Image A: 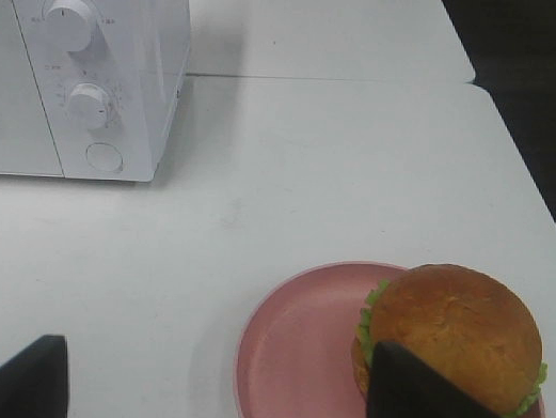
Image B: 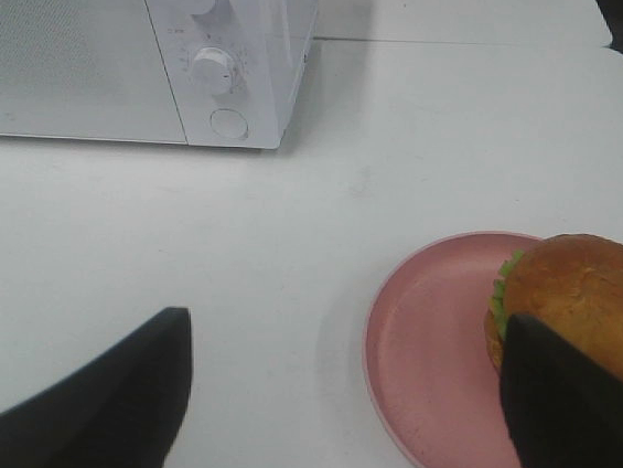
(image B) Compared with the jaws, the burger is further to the right in the image.
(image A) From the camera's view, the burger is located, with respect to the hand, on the right.
